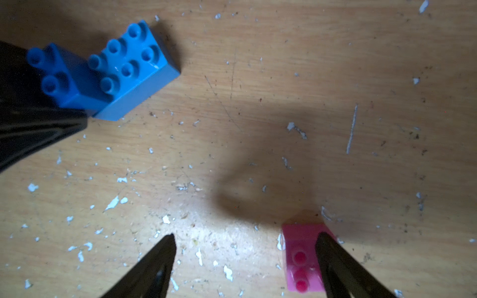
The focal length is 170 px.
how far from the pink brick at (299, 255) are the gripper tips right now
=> I estimate 3.7 cm.
